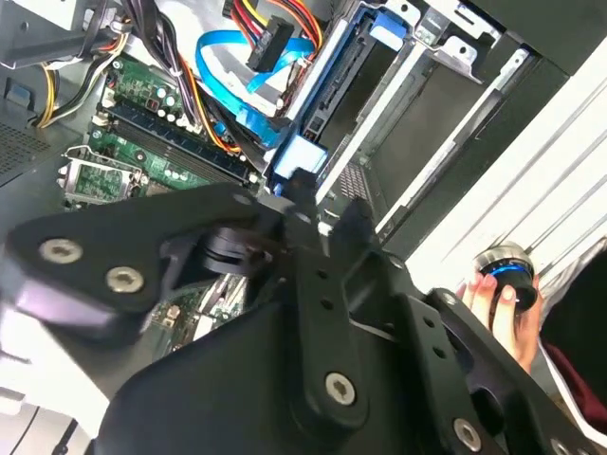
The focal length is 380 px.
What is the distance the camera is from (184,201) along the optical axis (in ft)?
0.31

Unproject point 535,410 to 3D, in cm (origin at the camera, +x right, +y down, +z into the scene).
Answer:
(5.2, 4.1, 8.3)

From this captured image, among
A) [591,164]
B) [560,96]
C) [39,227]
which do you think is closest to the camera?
[39,227]

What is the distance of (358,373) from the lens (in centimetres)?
6.7

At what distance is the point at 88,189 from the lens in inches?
15.26

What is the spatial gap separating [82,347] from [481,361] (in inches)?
3.70

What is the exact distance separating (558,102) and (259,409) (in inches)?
16.05

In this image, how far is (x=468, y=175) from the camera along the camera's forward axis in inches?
7.89

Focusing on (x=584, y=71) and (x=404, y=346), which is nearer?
(x=404, y=346)

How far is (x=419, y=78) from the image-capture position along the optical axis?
334 millimetres

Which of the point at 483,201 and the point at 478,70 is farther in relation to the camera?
the point at 483,201

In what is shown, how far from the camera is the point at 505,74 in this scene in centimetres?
18.0

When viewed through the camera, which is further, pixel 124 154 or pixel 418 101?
pixel 124 154

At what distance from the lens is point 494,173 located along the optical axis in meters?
0.39

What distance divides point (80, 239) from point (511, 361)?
0.11m

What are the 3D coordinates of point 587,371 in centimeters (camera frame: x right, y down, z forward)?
(50.2, 25.5, 65.3)

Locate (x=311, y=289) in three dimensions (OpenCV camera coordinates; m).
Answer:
(0.002, 0.014, 0.082)

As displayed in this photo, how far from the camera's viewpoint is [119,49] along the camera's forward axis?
30.6cm

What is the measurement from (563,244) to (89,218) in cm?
49.5

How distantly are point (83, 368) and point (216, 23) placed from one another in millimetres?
329

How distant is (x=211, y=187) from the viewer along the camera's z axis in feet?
0.35

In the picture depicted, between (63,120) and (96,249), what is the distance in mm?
365

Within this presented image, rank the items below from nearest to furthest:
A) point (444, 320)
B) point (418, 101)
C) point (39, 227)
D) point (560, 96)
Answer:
1. point (39, 227)
2. point (444, 320)
3. point (418, 101)
4. point (560, 96)
